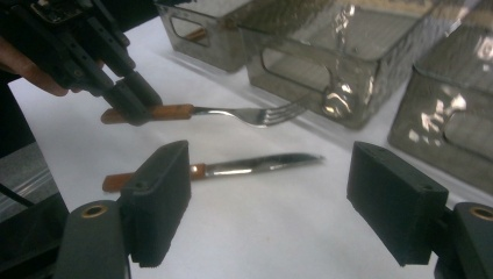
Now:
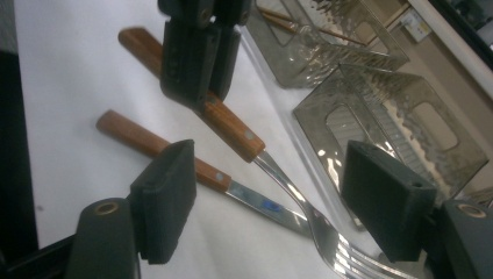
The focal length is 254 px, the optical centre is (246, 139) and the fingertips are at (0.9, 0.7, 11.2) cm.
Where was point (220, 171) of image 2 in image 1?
[194, 164]
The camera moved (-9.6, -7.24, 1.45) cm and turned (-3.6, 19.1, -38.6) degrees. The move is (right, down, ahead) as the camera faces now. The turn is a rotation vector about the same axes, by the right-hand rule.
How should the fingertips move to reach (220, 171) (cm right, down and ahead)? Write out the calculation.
In image 1: (194, 164)
Lens distortion: small
Without the rotation = (194, 164) rotated by (3.6, -19.1, 38.6) degrees = (103, 78)
Disparity in x = 103 − 220 = -117 px
Pixels from centre = 103 − 246 = -143 px
Depth = (focal length × move right − pixels from centre × move ahead) ÷ disparity = (254 × (-9.6) − (-143) × 1.45) ÷ (-117) = (-2438.4 − (-207.35)) ÷ (-117) = -2231.05 ÷ (-117) = 19.1 cm
Right of the camera = (x − centre x) × depth ÷ focal length = (220 − 246) × 19.1 ÷ 254 = -2.0 cm
Down from the camera = (y − centre y) × depth ÷ focal length = (171 − 139) × 19.1 ÷ 254 = 2.4 cm
From the fingertips = (right, down, depth) − fingertips = (-2.0, 2.4, 19.1) − (0.9, 0.7, 11.2) = (-2.9, 1.7, 7.9) cm
Between the fingers? no
